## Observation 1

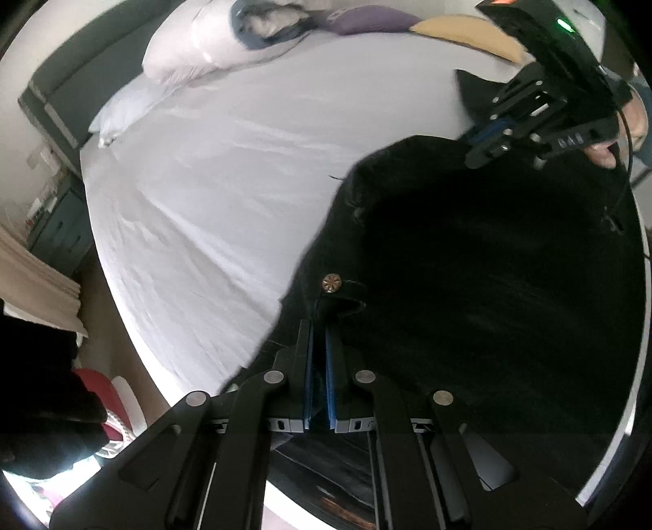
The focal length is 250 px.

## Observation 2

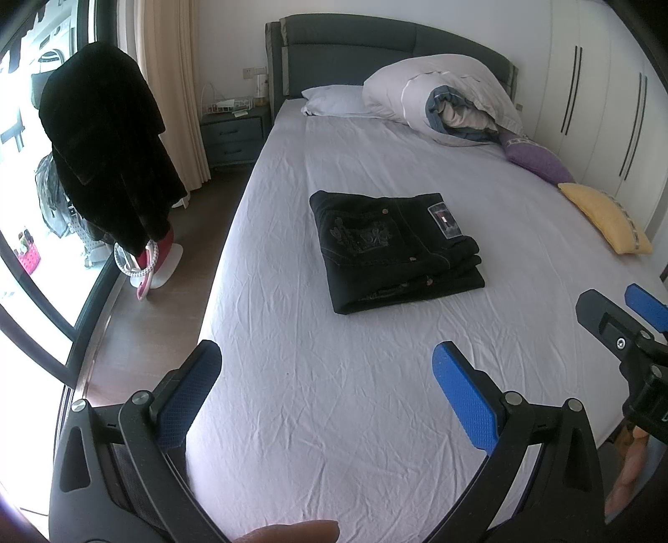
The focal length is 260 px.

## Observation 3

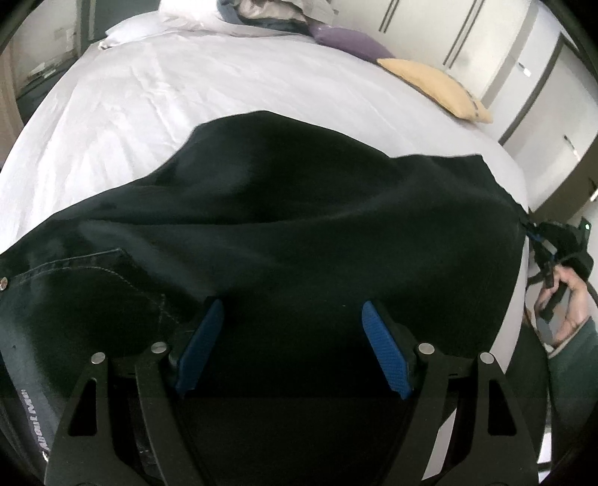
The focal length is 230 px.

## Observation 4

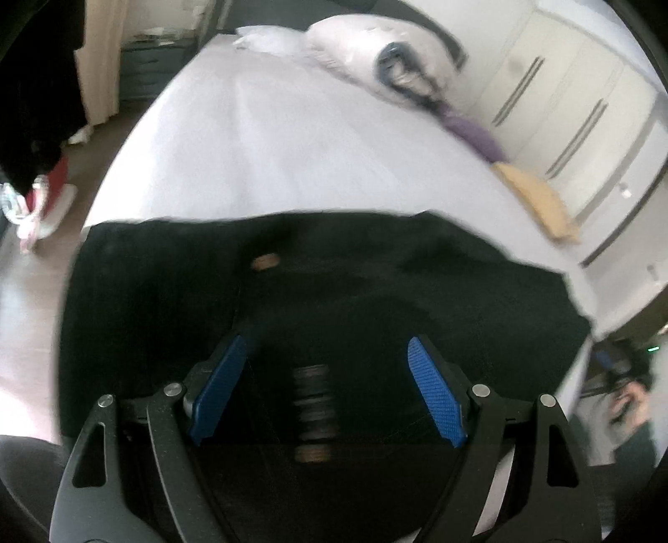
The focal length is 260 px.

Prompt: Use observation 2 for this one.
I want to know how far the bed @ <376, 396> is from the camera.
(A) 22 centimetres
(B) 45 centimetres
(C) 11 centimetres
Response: A

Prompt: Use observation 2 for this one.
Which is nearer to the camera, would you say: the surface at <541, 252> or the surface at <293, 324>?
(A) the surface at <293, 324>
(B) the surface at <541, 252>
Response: A

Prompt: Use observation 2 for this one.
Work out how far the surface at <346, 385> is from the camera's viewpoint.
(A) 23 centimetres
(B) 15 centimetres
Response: A

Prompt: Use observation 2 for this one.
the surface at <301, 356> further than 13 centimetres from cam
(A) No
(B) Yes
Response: B

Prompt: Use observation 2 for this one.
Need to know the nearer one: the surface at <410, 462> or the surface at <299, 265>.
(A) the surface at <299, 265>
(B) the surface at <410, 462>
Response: B

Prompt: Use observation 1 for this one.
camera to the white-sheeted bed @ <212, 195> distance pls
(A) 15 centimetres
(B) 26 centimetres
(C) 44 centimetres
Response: C

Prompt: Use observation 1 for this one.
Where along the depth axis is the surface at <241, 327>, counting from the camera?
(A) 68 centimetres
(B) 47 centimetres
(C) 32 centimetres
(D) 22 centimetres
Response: C

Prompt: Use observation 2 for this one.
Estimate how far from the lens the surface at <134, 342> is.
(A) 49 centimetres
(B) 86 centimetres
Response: B

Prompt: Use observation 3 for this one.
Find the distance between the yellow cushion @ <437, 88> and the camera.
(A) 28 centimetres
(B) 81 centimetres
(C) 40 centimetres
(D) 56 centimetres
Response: D

